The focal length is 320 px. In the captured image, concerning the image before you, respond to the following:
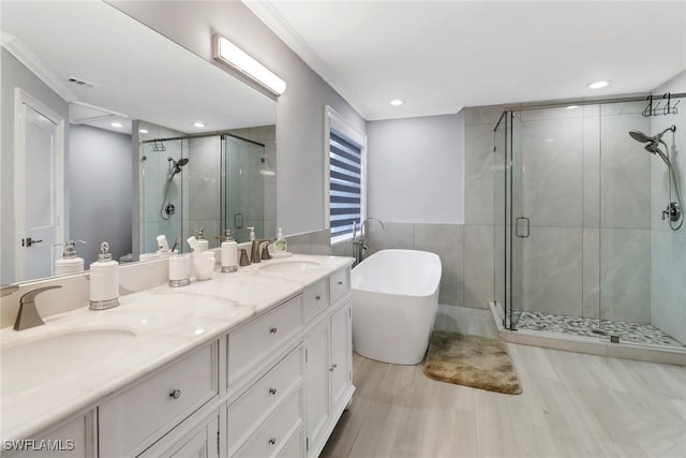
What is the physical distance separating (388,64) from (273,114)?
1.17 m

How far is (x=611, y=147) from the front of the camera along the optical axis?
3.27m

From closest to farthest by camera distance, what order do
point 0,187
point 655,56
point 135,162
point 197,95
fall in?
point 0,187 → point 135,162 → point 197,95 → point 655,56

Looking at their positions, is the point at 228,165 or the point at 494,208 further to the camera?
the point at 494,208

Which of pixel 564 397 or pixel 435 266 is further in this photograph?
pixel 435 266

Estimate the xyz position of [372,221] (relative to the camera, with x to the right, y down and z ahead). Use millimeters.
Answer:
(401, -102, 4398)

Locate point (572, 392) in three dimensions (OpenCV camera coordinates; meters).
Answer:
(1.56, 1.10, 2.19)

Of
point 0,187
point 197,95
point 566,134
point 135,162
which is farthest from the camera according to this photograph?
point 566,134

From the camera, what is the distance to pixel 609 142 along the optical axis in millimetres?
3277

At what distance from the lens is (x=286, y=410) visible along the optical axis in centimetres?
125

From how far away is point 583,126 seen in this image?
3373 mm

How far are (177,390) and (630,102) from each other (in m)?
4.35

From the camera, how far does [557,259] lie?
354cm

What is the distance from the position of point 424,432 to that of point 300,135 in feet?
6.86

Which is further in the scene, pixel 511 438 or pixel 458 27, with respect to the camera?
pixel 458 27

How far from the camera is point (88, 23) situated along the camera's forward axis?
1.08 meters

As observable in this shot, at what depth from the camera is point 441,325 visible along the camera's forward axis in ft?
11.2

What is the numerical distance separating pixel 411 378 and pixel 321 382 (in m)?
1.07

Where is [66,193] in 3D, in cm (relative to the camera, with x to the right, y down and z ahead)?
(-89, -11, 104)

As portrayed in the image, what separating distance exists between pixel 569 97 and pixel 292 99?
300cm

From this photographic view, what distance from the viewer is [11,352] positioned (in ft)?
2.46

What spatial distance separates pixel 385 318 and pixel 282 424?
143cm

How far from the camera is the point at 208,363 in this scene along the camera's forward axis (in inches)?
33.9
